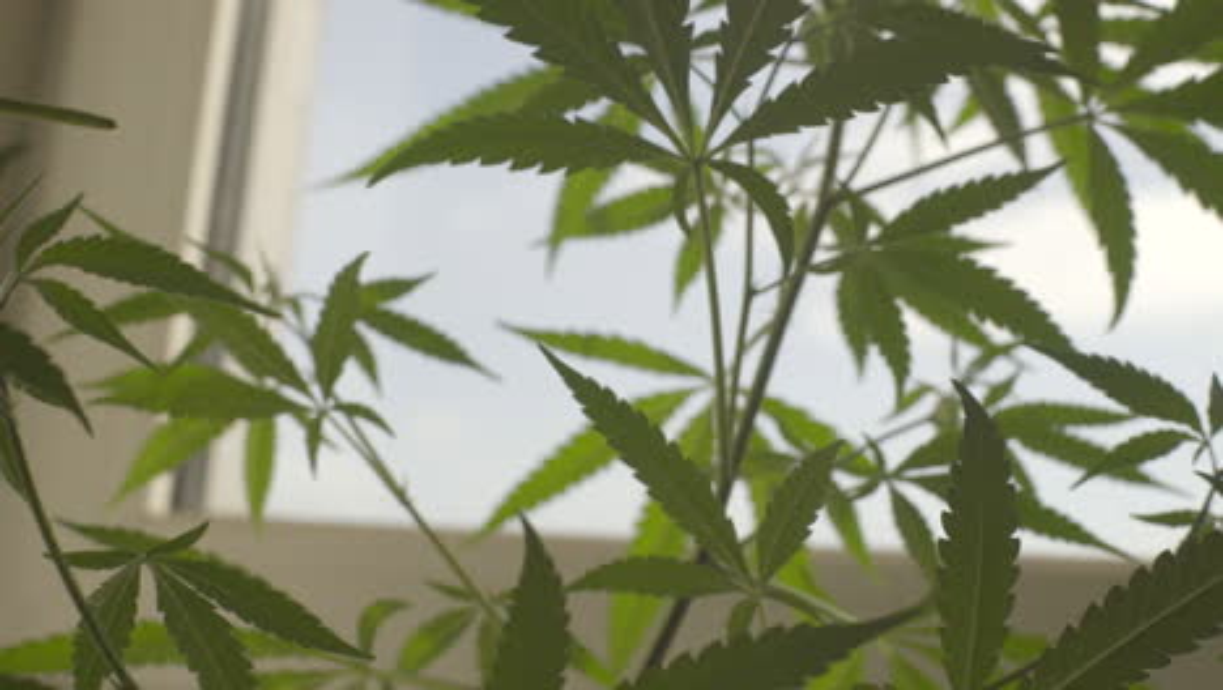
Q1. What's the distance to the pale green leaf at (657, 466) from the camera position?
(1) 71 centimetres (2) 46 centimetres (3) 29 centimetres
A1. (2) 46 centimetres

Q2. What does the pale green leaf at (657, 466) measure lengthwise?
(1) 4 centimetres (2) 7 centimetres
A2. (2) 7 centimetres

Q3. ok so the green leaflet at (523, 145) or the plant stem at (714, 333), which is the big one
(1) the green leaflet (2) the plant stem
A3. (2) the plant stem

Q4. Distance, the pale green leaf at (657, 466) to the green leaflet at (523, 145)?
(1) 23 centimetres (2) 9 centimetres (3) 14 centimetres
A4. (2) 9 centimetres

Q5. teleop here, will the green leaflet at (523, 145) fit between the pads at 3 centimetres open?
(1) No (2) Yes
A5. (2) Yes

